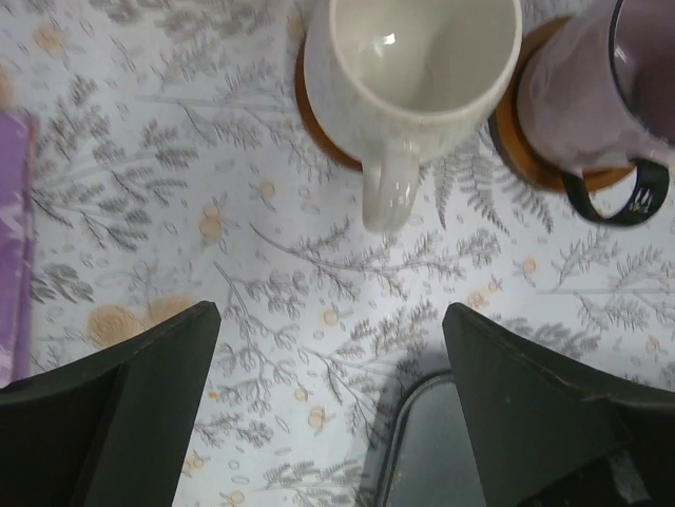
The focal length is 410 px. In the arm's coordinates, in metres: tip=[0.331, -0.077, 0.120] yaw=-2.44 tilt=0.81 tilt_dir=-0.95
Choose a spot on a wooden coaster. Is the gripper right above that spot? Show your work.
Wooden coaster: pixel (523, 161)
Spot straight below the gripper: (317, 276)
Error right in the image: about 0.127 m
Error up in the image: about 0.072 m
Image right, in the arm's axes = (cos(yaw), sin(yaw)) = (cos(-2.44), sin(-2.44)) = (-0.764, -0.645)
Image up, in the arm's axes = (-sin(yaw), cos(yaw)) = (0.645, -0.764)
Move = error right * image right + error up * image up = 0.127 * (-0.764, -0.645) + 0.072 * (0.645, -0.764) = (-0.051, -0.137) m
Goal = tip + move = (0.331, -0.077) + (-0.051, -0.137) = (0.280, -0.214) m
Length of the move = sqrt((-0.051)^2 + (-0.137)^2) = 0.146 m
Lined up (within 0.02 m)? 0.146 >= 0.02, so no
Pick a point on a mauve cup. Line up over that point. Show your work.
Mauve cup: pixel (596, 92)
Spot straight below the gripper: (317, 276)
Error right in the image: about 0.118 m
Error up in the image: about 0.090 m
Image right, in the arm's axes = (cos(yaw), sin(yaw)) = (cos(-2.44), sin(-2.44)) = (-0.764, -0.645)
Image up, in the arm's axes = (-sin(yaw), cos(yaw)) = (0.645, -0.764)
Move = error right * image right + error up * image up = 0.118 * (-0.764, -0.645) + 0.090 * (0.645, -0.764) = (-0.032, -0.145) m
Goal = tip + move = (0.331, -0.077) + (-0.032, -0.145) = (0.299, -0.222) m
Length of the move = sqrt((-0.032)^2 + (-0.145)^2) = 0.148 m
Already lined up (within 0.02 m)? 0.148 >= 0.02, so no
